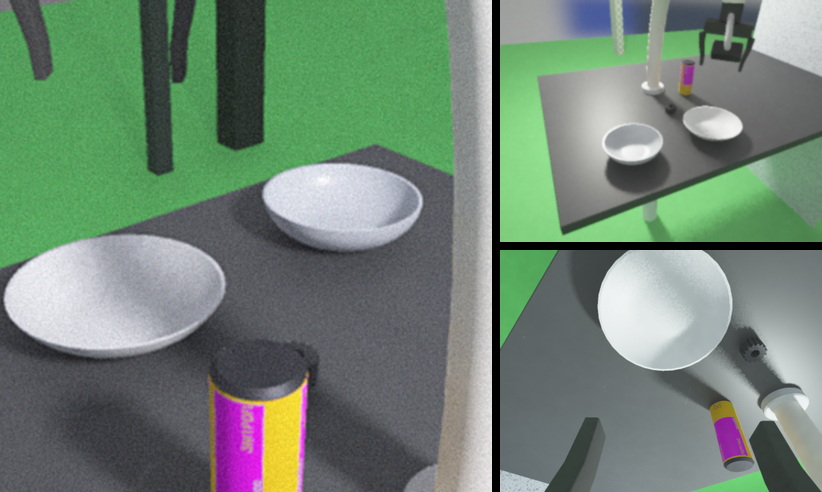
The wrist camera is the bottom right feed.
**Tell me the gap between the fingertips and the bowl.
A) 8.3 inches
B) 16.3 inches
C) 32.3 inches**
A)

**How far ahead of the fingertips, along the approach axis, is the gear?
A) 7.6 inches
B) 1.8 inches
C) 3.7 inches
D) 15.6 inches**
A)

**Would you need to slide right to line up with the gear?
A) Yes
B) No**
A)

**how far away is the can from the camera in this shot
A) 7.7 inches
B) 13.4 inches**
B)

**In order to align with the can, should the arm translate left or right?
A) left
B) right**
B)

